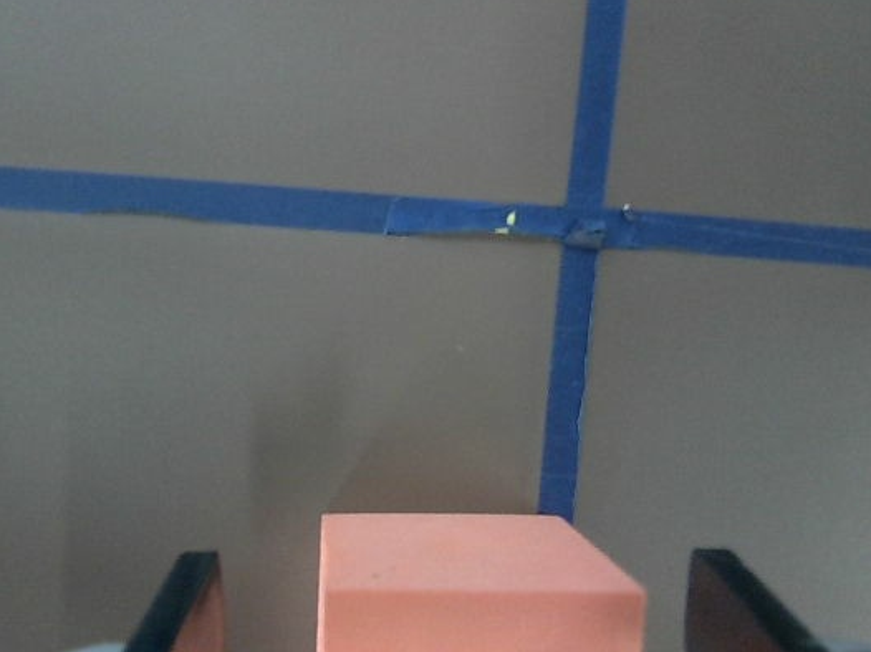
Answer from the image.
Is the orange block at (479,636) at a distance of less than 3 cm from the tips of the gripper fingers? Yes
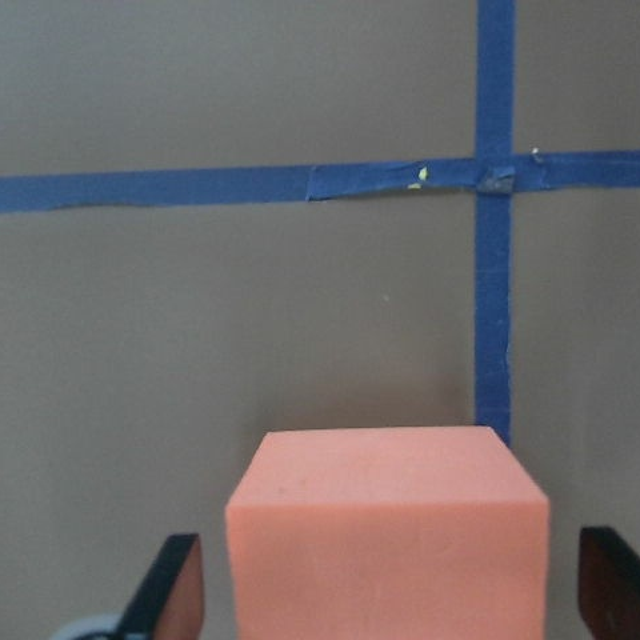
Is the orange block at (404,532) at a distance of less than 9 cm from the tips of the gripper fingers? Yes
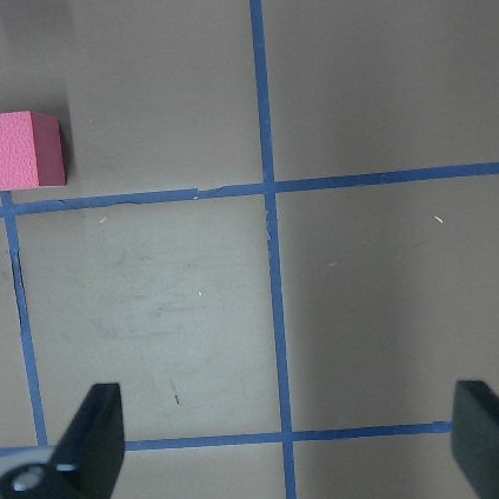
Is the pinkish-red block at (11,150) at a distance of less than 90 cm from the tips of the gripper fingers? Yes
